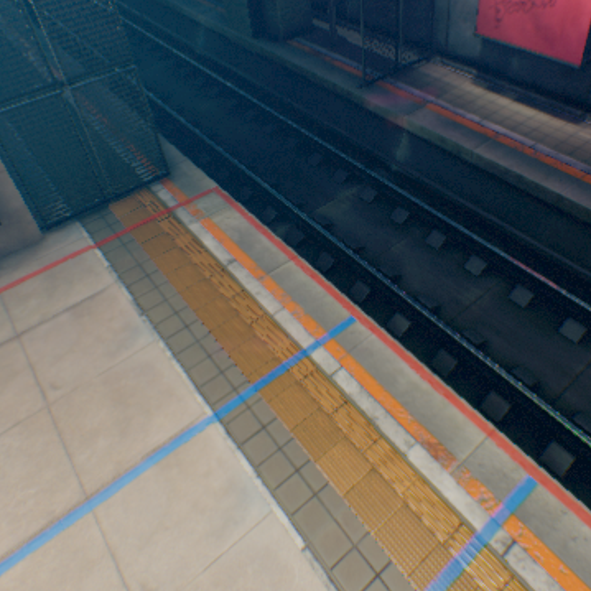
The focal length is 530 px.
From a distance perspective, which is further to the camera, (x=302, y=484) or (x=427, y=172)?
(x=427, y=172)

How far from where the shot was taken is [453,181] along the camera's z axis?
1103 cm

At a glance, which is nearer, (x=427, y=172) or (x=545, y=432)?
(x=545, y=432)

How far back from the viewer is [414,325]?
912 centimetres

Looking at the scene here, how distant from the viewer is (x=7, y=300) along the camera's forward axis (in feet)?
29.3

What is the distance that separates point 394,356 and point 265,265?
8.80 ft

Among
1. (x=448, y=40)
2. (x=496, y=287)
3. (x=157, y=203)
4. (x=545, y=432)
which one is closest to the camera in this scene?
(x=545, y=432)

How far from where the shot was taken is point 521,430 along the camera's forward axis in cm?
776

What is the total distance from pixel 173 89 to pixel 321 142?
6358 mm

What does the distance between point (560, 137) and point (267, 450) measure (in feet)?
27.9

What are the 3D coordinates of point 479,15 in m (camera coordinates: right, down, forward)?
(4.12, -6.25, 10.56)

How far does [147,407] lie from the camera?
7.34 metres

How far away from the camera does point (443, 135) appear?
10.7 m

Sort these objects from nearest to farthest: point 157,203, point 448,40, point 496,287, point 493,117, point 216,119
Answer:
point 496,287
point 157,203
point 493,117
point 448,40
point 216,119

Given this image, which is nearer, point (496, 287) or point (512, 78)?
point (496, 287)

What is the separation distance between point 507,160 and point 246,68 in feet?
31.6

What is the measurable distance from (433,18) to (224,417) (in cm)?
1095

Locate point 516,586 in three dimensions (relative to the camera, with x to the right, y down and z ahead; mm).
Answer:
(2167, 2745, 5514)

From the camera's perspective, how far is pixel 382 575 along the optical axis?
18.9 ft

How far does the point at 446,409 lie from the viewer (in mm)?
6782

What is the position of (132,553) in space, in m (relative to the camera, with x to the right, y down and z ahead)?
(-1.65, 2.59, 6.23)

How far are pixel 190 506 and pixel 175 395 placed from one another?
1.44 meters

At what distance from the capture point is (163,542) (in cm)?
625
